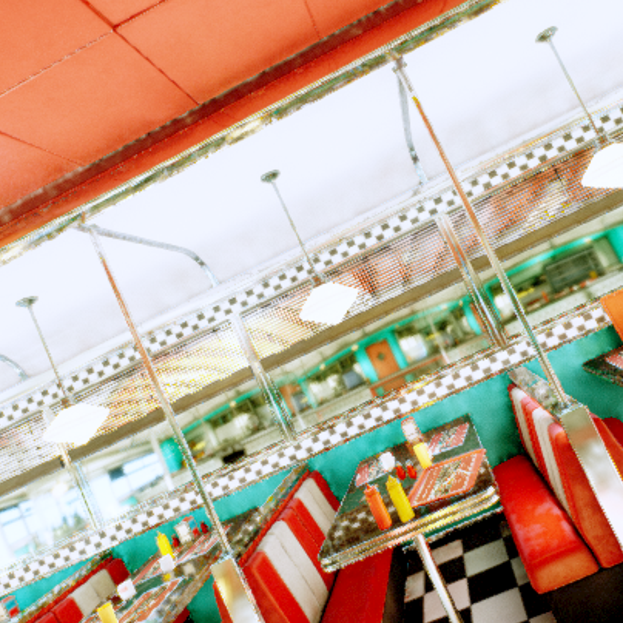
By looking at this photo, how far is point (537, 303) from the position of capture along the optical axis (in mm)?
3913

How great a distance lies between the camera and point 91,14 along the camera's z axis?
1.73 m

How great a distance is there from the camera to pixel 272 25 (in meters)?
2.10

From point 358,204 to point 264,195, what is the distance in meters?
0.86

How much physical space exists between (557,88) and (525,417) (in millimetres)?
2575

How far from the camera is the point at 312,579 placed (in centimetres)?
318

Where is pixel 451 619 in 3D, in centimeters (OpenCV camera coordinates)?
(75, 162, 259)

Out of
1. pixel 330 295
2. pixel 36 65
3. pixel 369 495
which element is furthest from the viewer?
pixel 330 295

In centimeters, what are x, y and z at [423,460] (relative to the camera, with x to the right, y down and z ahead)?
(74, 96, 316)

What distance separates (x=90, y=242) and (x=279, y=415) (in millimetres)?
2094

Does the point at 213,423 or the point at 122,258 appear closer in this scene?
the point at 122,258

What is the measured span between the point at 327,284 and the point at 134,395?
2.43m

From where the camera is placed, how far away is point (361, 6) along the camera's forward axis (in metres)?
2.20

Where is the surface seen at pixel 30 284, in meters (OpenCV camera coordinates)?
(-1.85, -0.19, 3.54)

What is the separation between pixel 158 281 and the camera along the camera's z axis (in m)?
4.43

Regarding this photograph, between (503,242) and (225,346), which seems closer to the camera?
(503,242)

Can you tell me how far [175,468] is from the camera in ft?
15.4

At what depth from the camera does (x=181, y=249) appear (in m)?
4.04

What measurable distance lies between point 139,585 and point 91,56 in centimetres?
355

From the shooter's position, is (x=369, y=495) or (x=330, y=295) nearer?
(x=369, y=495)

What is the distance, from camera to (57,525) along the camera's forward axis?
498 centimetres

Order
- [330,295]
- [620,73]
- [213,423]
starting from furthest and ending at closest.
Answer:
[213,423]
[620,73]
[330,295]

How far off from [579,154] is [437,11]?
227 cm
